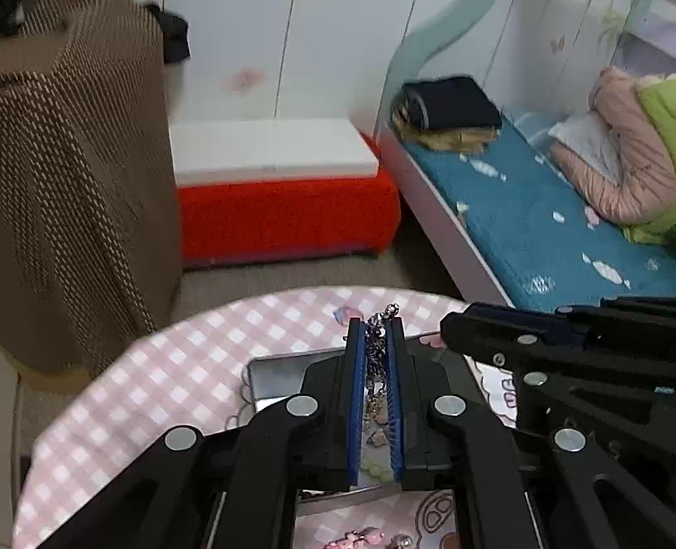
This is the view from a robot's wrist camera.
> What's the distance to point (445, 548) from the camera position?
0.218m.
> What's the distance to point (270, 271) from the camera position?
1.285m.
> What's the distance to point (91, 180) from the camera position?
0.443m.
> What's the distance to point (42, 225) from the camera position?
0.437m.
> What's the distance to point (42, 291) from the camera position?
0.518m.
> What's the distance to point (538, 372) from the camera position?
0.113m.
